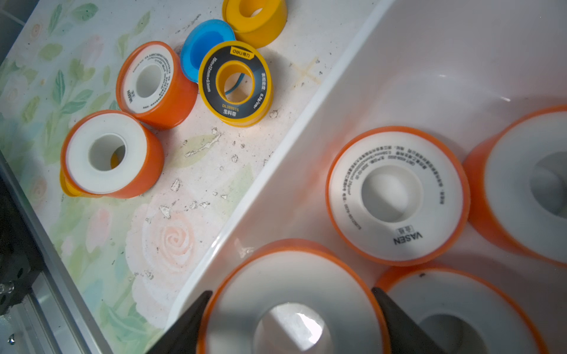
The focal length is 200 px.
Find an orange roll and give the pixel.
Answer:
[291, 269]

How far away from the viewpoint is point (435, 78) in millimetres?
134

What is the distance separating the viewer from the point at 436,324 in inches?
4.29

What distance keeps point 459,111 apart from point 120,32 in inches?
14.41

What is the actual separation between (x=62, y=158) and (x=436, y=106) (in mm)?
297

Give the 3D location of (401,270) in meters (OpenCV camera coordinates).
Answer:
(0.064, 0.045, 0.111)

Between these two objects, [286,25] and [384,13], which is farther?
[286,25]

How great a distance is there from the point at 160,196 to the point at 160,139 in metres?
0.06

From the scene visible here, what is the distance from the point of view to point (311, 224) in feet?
0.47

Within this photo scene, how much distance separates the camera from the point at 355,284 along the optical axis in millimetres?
70

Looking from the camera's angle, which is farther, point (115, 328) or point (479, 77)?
point (115, 328)

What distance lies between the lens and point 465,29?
0.10 meters

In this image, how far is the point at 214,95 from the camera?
152mm

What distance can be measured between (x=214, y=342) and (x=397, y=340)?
0.06 metres

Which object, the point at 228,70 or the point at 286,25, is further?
the point at 286,25

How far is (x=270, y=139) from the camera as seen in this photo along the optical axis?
6.64 inches

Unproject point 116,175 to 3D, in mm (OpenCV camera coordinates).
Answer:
(-145, -6, 170)

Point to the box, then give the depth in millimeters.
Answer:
[399, 62], 125 millimeters

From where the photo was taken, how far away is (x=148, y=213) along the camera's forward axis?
0.637ft
